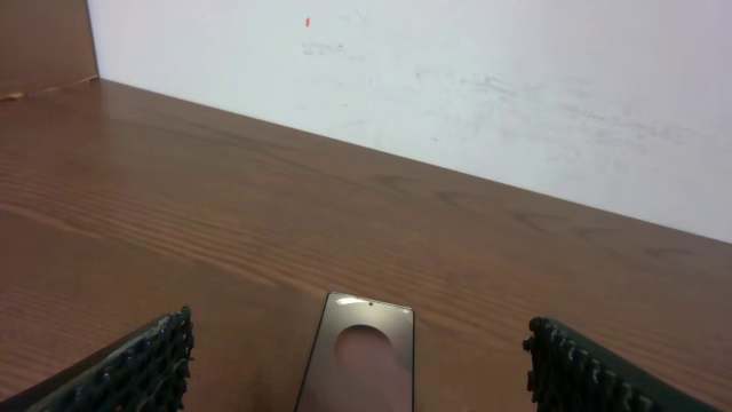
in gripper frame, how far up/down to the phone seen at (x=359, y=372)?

Down 0.155m

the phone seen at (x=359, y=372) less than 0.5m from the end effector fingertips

Yes

